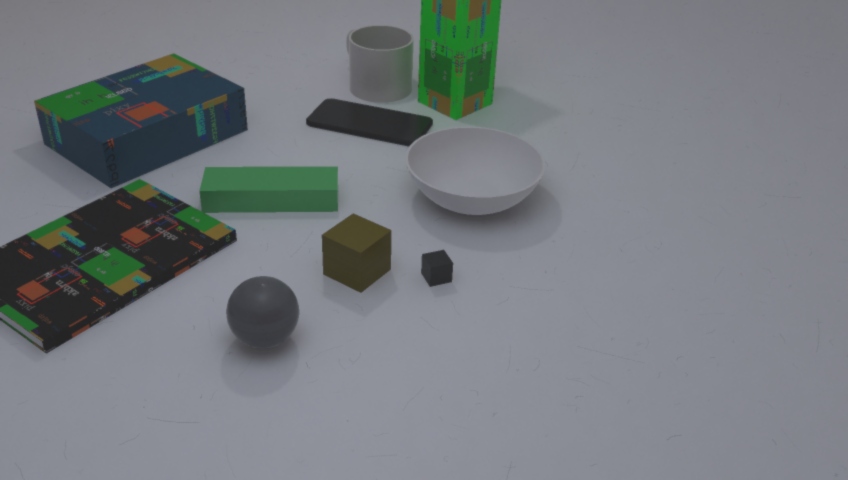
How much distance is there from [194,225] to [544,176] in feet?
1.39

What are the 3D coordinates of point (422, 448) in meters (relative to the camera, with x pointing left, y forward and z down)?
(0.001, 0.759, 0.173)

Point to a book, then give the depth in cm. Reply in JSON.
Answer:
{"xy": [101, 261], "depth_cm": 92.9}

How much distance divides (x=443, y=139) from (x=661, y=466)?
0.50 meters

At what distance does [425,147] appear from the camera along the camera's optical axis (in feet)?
3.59

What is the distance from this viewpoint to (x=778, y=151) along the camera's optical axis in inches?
47.18

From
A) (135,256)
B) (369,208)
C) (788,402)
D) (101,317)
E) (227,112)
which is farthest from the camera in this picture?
(227,112)

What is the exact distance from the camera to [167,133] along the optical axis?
1097 millimetres

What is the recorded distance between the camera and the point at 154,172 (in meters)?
1.10

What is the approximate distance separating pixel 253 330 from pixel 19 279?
0.27 metres

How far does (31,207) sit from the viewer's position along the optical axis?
1.03 m

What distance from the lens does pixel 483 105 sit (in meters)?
1.27

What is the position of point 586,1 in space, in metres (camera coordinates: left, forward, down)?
(-0.289, 1.625, -0.424)

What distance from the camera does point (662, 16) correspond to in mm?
1579

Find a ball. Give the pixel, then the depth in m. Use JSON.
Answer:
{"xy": [262, 312], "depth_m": 0.811}

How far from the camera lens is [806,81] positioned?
138.0 cm

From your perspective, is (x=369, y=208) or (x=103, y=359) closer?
(x=103, y=359)

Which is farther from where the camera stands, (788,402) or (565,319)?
(565,319)

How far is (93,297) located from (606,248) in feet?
1.76
